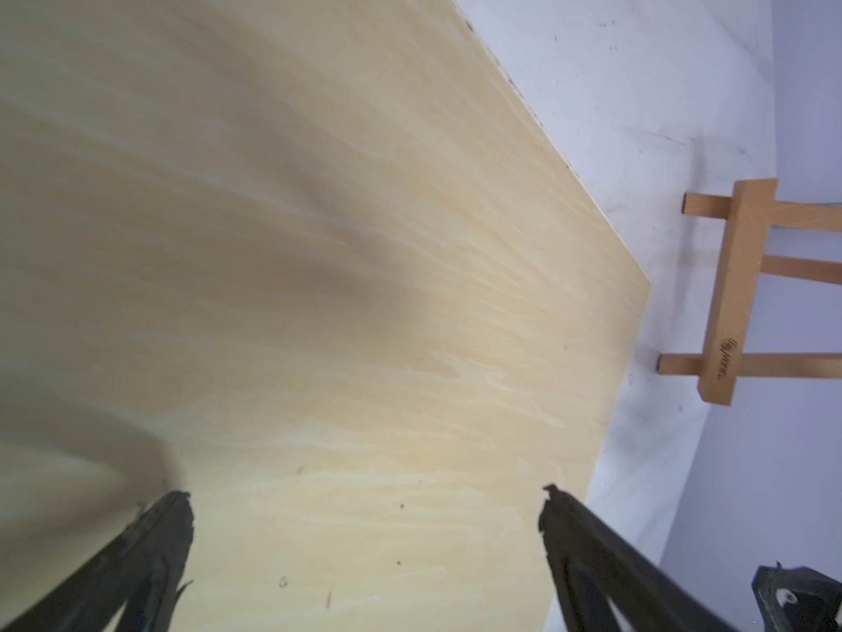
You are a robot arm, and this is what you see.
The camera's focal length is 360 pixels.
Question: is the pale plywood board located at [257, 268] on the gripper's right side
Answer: No.

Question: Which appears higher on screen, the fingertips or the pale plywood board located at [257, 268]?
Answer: The pale plywood board located at [257, 268] is higher in the photo.

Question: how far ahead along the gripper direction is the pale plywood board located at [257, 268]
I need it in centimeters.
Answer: Looks like 4.5 centimeters.

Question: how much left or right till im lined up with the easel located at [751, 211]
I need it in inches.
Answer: Just about 12.6 inches to the right.

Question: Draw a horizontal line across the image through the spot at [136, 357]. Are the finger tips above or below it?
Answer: The finger tips appear below the spot at [136, 357] in the image.

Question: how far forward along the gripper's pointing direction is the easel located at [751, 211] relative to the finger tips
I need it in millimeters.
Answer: Roughly 241 millimeters ahead of the tips.

